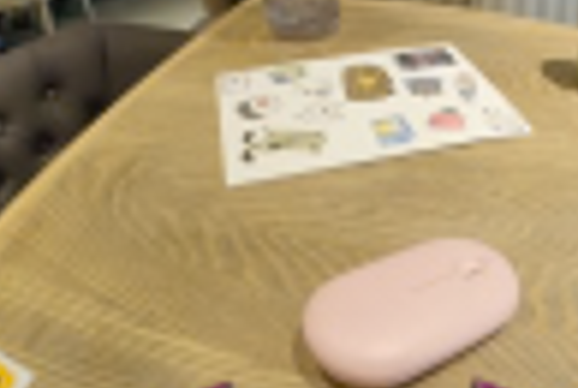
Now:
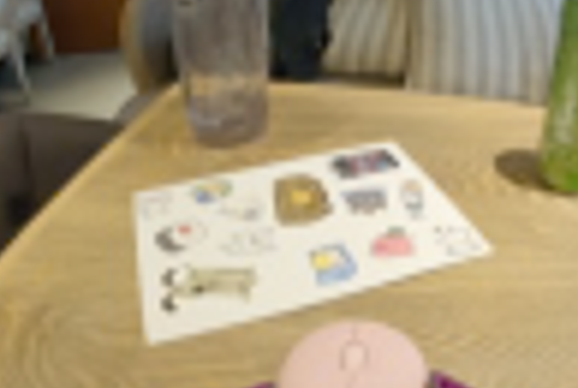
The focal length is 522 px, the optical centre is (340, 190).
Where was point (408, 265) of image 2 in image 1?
[459, 135]
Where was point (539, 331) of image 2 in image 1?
[570, 197]
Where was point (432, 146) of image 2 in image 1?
[485, 50]
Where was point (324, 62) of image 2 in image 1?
out of view
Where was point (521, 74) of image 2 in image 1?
[577, 7]
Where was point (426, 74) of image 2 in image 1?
[487, 2]
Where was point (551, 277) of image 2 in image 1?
out of view
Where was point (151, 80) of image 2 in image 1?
[223, 2]
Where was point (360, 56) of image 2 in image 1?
out of view
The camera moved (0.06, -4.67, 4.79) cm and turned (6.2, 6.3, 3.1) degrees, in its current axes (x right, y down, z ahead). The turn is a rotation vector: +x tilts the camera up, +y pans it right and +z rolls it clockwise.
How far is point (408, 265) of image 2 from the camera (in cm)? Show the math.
In image 1: (459, 135)
Lens distortion: small
Corrected for the turn = (459, 135) rotated by (-6.2, -6.3, -3.1) degrees = (398, 188)
Shift in y = 188 − 265 = -77 px
Pixels from centre = 188 − 190 = -2 px
Depth = (focal length × move down − pixels from centre × move ahead) / shift = (522 × (-4.67) − (-2) × 4.79) / (-77) = (-2437.74 − (-9.58)) / (-77) = -2428.16 / (-77) = 31.5 cm
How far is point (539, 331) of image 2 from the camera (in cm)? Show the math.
In image 1: (570, 197)
Lens distortion: too large to triangulate
Depth ≈ 26.6 cm
